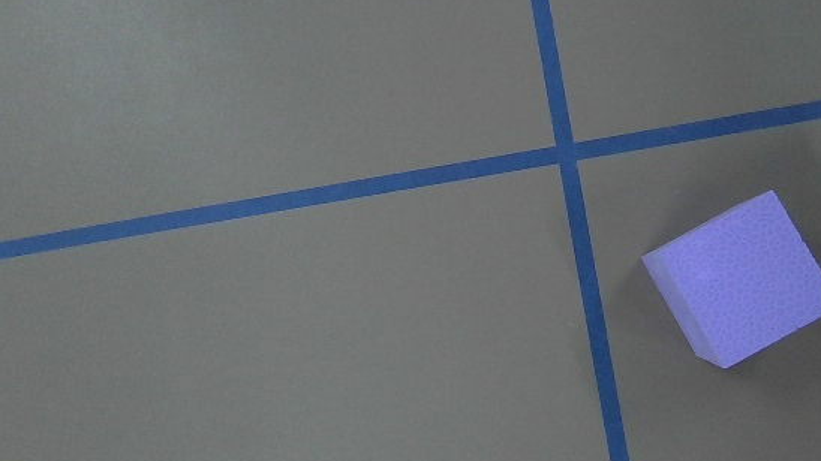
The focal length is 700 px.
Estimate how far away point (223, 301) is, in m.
0.400
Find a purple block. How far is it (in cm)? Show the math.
Position in the image: (742, 279)
Endpoints: (707, 221), (775, 343)
Span in the image = sqrt((775 - 707)^2 + (343 - 221)^2) = 140 px
Physical span: about 6.3 cm
Depth = focal length * physical span / span in the image = 700 * 6.3 / 140 = 31.5 cm
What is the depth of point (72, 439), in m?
0.402
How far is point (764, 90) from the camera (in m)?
0.382
